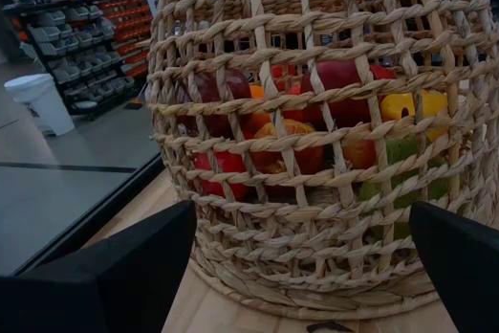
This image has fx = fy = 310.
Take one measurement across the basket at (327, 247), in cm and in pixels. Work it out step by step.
Real size ≈ 25.1 cm
Opposite edges: (162, 154), (498, 154)
Size in pixels = 498 - 162 = 336 px
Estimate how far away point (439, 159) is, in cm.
19.6
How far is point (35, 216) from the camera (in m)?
2.292
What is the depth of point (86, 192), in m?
2.472
